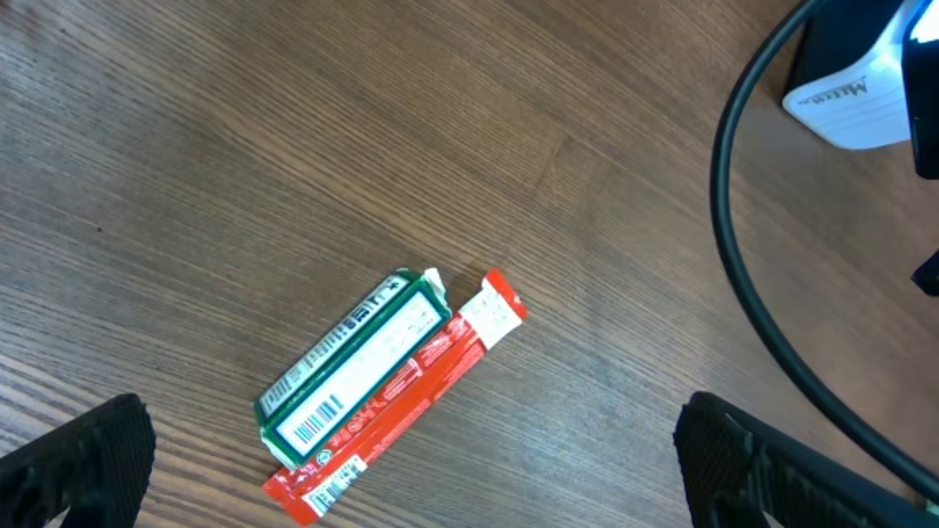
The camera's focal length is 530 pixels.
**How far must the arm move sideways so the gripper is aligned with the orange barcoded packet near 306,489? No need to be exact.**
My estimate is 2 inches left.

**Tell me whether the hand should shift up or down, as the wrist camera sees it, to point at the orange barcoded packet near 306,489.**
Shift down.

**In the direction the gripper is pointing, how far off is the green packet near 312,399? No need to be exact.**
Roughly 4 inches ahead of the tips.

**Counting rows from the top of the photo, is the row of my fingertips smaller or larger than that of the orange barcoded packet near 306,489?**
The row number is smaller for the fingertips.

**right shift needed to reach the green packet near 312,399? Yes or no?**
No

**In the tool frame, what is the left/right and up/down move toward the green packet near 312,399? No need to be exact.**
It's 2 inches left and 3 inches down in the gripper's frame.

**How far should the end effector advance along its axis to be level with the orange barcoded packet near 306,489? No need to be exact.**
4 inches ahead.

